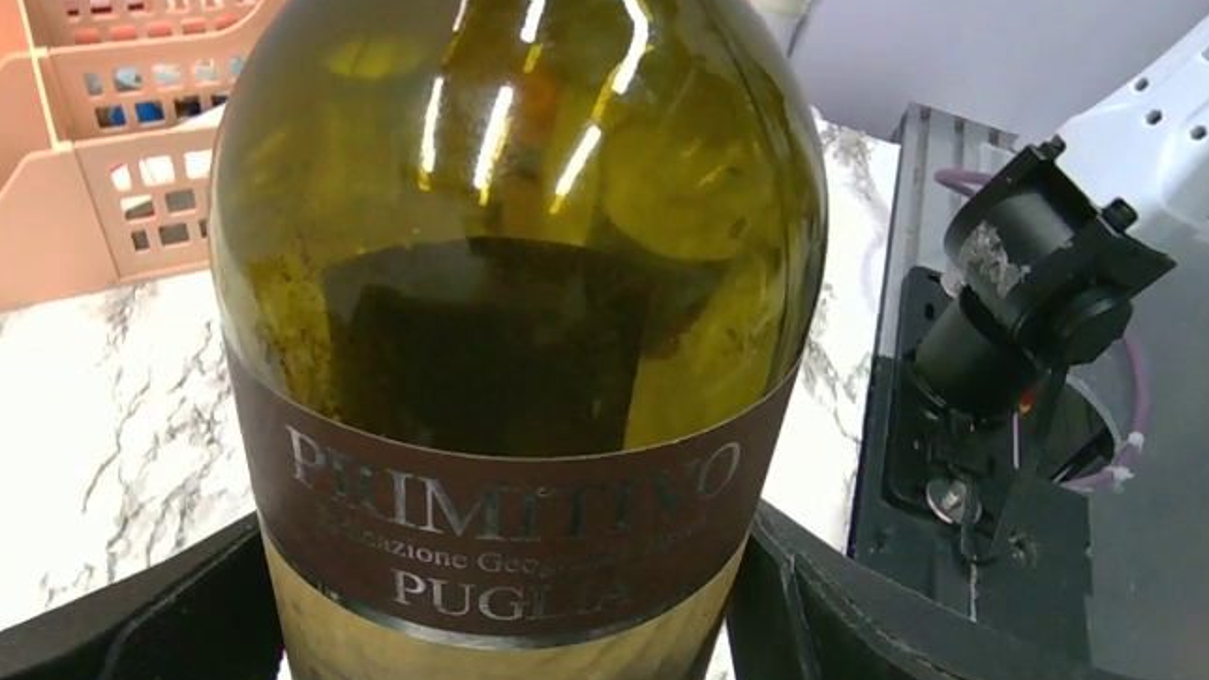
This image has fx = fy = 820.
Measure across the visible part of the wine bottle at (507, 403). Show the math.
True span ≈ 6.1 cm
Edges: (237, 403), (785, 403)
Span in the image = 785 − 237 = 548 px
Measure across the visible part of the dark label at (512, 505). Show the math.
True span ≈ 6.0 cm
Edges: (253, 493), (750, 516)
Span in the image = √((750 − 253)² + (516 − 493)²) = 498 px
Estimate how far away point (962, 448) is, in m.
0.451
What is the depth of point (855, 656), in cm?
8.5
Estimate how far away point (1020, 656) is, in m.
0.079
